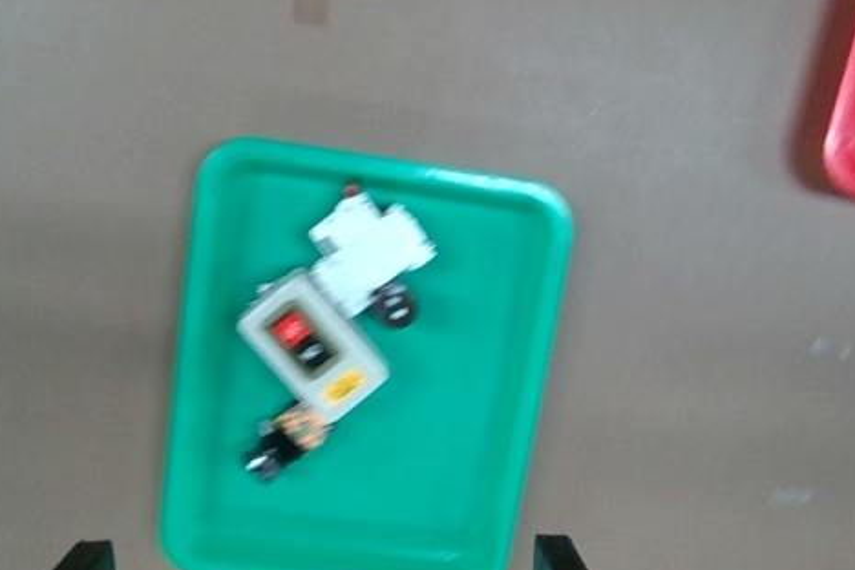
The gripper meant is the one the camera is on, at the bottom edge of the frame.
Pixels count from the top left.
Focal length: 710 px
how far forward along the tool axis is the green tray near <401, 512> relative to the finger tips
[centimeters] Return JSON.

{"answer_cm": 38.6}

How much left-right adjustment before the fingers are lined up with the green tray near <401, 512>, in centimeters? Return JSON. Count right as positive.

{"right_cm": 3.2}

